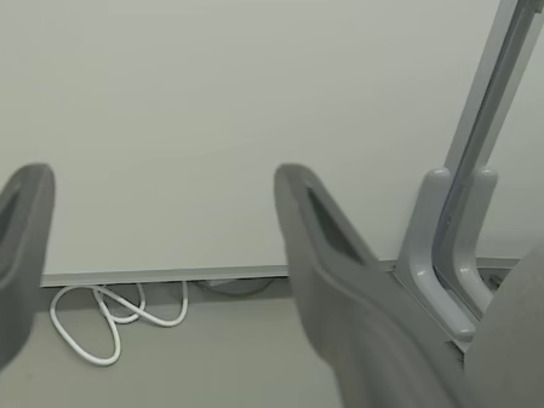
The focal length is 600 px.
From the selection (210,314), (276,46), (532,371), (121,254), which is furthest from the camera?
(210,314)

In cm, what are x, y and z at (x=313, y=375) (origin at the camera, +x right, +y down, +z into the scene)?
(5.4, 22.8, 83.7)

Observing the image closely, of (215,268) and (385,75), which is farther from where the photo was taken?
(215,268)

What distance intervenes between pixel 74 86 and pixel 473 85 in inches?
20.73

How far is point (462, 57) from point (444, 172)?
0.173 m

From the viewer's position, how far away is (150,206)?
0.767 metres

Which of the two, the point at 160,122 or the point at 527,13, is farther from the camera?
the point at 527,13

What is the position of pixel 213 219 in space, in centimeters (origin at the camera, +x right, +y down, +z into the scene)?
(-7.8, 2.0, 81.3)

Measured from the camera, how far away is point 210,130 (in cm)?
73.5

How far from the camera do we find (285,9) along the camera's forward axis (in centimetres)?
68.1

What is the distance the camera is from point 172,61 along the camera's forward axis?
671 millimetres

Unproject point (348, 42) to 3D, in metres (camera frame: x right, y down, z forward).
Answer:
(0.095, -0.200, 0.733)

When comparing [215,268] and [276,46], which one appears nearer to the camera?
[276,46]

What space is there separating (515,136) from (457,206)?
13.2 cm

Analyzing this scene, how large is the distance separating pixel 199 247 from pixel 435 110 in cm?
37.2

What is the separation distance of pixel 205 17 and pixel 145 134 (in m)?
0.160

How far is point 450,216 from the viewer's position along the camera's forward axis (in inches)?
37.72

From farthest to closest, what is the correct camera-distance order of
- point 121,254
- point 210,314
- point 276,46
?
point 210,314 → point 121,254 → point 276,46

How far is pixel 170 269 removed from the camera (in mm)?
834

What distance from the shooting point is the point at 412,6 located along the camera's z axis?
2.408 ft

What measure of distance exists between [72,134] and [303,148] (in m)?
0.301

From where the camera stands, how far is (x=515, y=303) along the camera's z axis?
64.3 centimetres

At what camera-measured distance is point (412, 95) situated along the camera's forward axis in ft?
2.642
